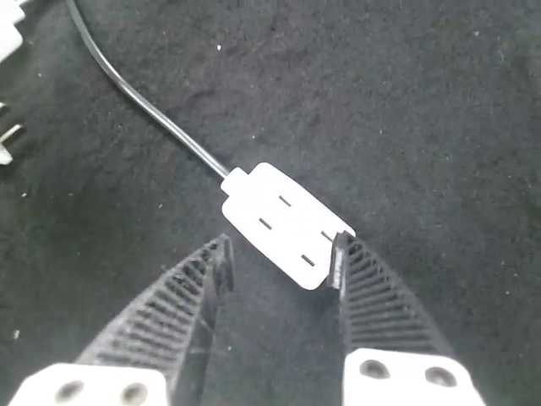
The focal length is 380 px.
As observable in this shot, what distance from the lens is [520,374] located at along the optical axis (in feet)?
0.510

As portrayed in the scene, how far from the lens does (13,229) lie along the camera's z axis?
0.549ft

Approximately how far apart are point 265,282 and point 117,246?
0.214ft

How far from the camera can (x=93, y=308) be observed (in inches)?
6.36

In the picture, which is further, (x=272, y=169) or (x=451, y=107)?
(x=451, y=107)

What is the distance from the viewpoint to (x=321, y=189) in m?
0.168

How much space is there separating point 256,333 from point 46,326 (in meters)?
0.088

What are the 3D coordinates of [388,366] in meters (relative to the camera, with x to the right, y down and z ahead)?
(0.024, 0.033, 0.076)

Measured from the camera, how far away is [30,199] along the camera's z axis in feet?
0.555

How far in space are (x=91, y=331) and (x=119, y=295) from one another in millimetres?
18

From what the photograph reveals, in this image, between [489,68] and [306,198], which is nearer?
[306,198]

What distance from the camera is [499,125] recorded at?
172mm

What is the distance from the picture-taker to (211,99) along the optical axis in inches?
6.91

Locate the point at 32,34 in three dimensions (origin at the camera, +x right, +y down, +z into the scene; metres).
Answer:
(-0.110, -0.077, 0.181)

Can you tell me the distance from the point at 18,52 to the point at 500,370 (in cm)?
25.4

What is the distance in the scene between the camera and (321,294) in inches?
6.35

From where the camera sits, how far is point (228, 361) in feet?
0.517

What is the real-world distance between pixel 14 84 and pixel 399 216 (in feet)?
0.604

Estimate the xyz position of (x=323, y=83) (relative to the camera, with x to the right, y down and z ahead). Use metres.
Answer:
(0.026, -0.052, 0.176)

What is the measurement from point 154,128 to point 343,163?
0.086 meters
